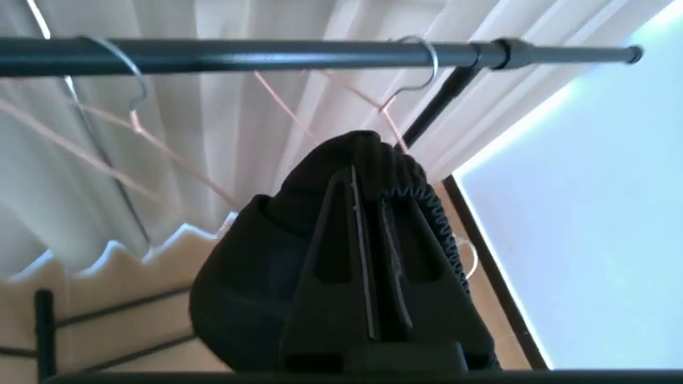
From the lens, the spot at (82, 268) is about 1.22 metres away.
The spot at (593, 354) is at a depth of 1.38 metres.
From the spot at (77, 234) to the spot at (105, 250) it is 0.23 metres.
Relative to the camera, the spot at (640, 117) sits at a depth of 1.12 metres.
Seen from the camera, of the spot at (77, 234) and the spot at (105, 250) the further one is the spot at (105, 250).
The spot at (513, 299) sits 1.67 metres from the camera.
